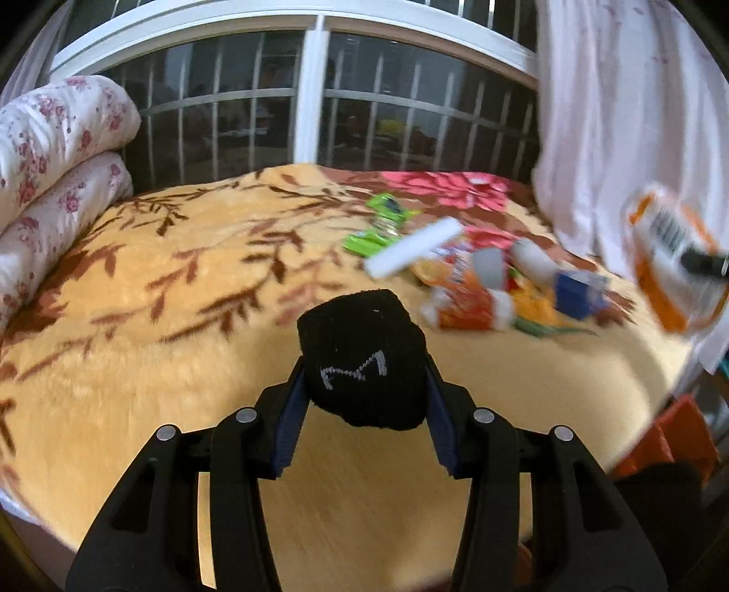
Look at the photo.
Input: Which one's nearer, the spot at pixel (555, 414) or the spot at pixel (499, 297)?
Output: the spot at pixel (555, 414)
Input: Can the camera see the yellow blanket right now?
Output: yes
